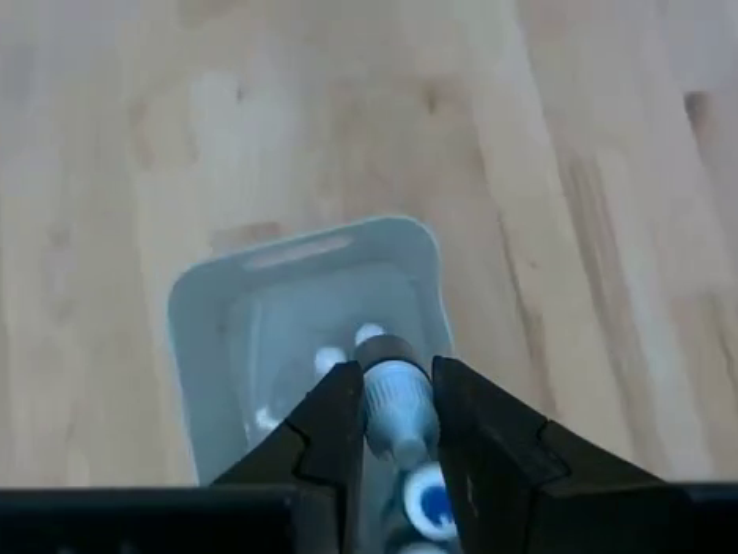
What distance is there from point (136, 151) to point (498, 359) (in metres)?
0.274

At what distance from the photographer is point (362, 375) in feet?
0.320

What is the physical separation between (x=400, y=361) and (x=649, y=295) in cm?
27.9

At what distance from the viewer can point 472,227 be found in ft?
1.087

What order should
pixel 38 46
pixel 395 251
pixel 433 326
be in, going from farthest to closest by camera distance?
pixel 38 46 → pixel 433 326 → pixel 395 251

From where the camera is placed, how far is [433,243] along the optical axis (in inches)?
10.13

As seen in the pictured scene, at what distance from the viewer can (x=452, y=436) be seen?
0.088 meters

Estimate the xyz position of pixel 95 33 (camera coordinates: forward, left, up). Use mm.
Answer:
(352, 194, 172)

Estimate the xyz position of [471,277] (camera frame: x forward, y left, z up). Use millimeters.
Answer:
(326, -64, -1)

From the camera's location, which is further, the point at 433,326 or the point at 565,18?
the point at 565,18

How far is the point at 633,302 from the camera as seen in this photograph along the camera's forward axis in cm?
32.3

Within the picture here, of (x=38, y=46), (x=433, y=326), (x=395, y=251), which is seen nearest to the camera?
(x=395, y=251)

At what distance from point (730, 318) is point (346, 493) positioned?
1.117 feet

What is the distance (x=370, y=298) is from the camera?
0.323 m

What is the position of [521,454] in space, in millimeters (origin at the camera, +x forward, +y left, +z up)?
(66, -20, -23)

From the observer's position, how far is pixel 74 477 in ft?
1.001

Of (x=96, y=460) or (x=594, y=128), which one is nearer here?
(x=96, y=460)

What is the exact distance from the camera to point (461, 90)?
1.137 ft

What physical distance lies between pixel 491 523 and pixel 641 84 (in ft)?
1.178

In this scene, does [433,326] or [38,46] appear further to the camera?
[38,46]

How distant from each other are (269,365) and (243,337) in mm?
25

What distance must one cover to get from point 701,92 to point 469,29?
0.158m

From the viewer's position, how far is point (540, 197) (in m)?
0.335
